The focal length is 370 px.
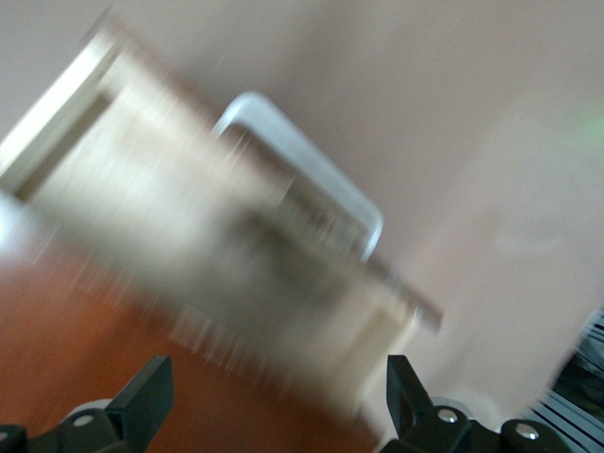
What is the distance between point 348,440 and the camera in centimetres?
28.2

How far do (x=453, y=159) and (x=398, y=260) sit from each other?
0.163 meters

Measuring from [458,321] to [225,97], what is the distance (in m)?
0.476

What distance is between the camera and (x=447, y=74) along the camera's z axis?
19.05 inches

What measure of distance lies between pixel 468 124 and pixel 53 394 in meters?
0.540

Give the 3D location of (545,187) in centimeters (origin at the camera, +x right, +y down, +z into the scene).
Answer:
(39.0, -7.0, 58.7)

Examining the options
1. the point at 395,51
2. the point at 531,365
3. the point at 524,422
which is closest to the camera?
the point at 524,422

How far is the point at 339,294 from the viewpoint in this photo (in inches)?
13.38

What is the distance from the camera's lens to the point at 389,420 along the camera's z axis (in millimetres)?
570

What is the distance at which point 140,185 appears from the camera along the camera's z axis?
0.875 feet

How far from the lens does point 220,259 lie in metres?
0.295

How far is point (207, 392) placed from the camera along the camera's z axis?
0.233m

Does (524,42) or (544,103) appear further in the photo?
(544,103)

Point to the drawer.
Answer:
(190, 227)

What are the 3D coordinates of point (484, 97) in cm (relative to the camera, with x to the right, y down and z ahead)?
(25.3, -18.7, 51.2)

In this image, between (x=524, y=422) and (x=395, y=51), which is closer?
(x=524, y=422)

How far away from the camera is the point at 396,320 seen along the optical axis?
360 mm

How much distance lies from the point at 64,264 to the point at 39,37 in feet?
0.880
